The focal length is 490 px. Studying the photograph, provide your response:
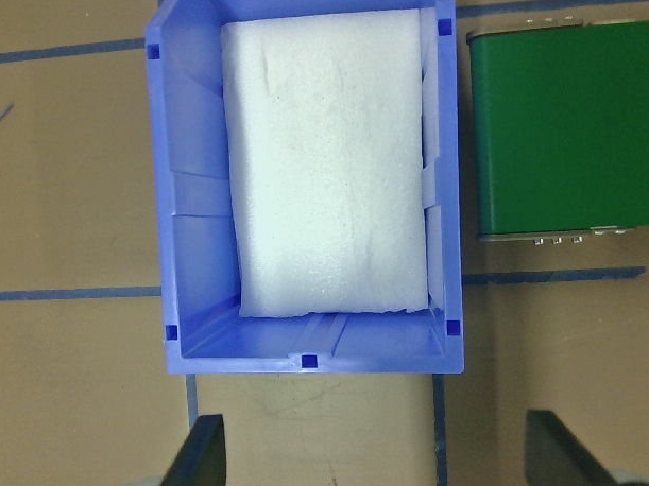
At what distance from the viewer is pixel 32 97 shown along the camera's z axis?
48.7cm

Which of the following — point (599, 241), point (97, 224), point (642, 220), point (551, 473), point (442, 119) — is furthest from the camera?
point (97, 224)

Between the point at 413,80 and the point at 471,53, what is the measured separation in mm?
51

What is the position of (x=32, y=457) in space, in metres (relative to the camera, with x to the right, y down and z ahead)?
(-0.302, 0.223, 0.510)

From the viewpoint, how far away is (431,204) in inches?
13.61

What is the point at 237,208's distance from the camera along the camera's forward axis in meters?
0.431

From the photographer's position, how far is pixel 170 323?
0.335 m

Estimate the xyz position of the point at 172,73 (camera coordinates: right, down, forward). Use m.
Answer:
(-0.104, -0.116, 0.342)

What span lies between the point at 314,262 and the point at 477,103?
0.182m

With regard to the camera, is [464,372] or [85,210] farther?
[85,210]

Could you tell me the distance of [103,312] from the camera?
0.490m

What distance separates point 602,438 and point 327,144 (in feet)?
1.181

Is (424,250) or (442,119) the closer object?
(442,119)

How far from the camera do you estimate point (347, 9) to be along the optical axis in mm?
415

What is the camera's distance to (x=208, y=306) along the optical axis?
0.384 metres

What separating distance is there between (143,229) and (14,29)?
0.768 feet

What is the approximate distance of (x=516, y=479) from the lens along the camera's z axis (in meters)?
0.448

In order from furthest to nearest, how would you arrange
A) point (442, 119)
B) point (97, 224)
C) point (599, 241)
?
point (97, 224) > point (599, 241) > point (442, 119)

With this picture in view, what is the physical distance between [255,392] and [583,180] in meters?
0.339

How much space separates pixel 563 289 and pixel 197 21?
0.379 metres

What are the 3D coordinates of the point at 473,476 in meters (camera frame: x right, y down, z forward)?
(0.138, 0.218, 0.453)

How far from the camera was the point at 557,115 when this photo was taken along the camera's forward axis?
359 millimetres

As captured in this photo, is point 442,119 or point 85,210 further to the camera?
point 85,210
